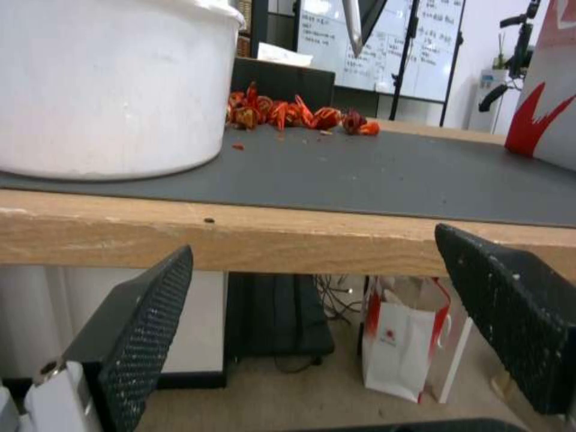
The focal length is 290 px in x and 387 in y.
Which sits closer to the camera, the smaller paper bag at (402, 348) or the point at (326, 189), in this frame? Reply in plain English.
In the depth comparison of the smaller paper bag at (402, 348) and the point at (326, 189), the closer one is the point at (326, 189).
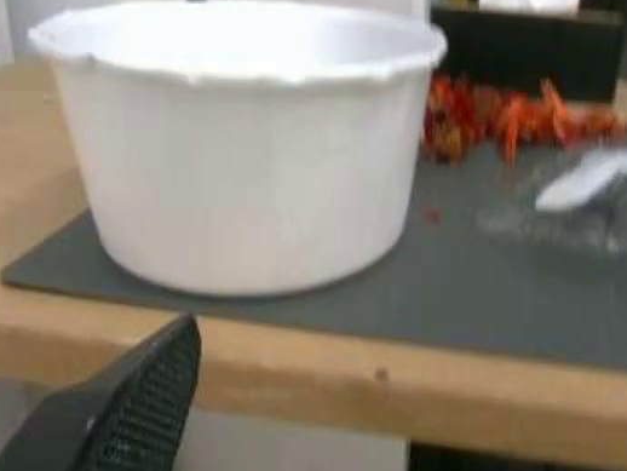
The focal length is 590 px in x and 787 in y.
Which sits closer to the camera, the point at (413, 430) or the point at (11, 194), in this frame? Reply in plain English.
In the depth comparison of the point at (413, 430) and the point at (11, 194), the closer one is the point at (413, 430).
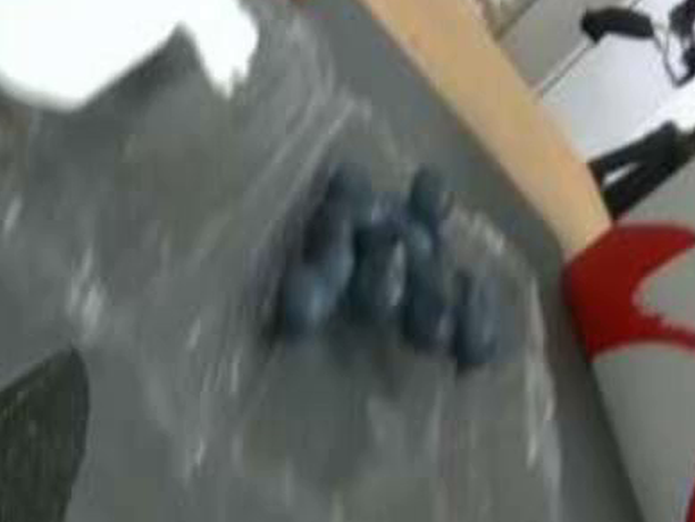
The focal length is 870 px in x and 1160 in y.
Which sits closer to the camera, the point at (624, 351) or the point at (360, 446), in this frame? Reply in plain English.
In the depth comparison of the point at (624, 351) and the point at (360, 446), the closer one is the point at (360, 446).
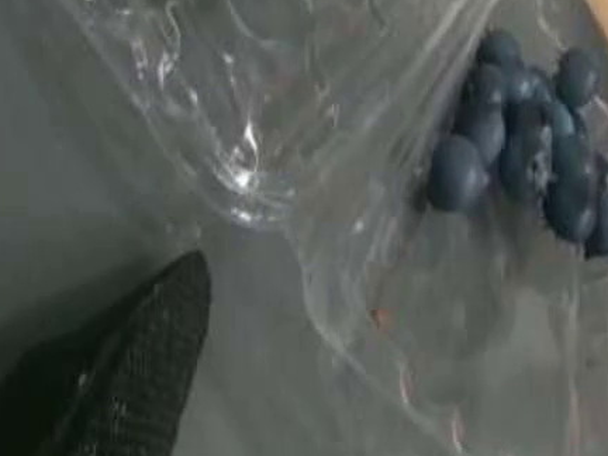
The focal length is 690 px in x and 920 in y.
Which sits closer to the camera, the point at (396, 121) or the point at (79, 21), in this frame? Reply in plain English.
In the depth comparison of the point at (396, 121) and the point at (79, 21), the closer one is the point at (79, 21).
